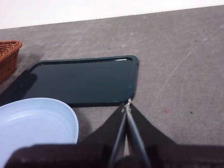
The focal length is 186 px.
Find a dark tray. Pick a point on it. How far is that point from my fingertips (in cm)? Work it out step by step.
Where the fingertips would meet: pixel (126, 108), depth ≈ 13.4 cm
Dark tray: pixel (79, 81), depth ≈ 38.9 cm
Forward = object depth − fingertip depth = 38.9 − 13.4 = 25.5 cm
Right of the fingertips ≈ -9.7 cm
Down from the fingertips ≈ -0.7 cm
Total distance = √(forward² + right² + down²) = √(25.5² + (-9.7)² + (-0.7)²) = 27.3 cm
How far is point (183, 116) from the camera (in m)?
0.276
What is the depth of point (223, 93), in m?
0.305
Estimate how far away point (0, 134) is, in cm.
29.7
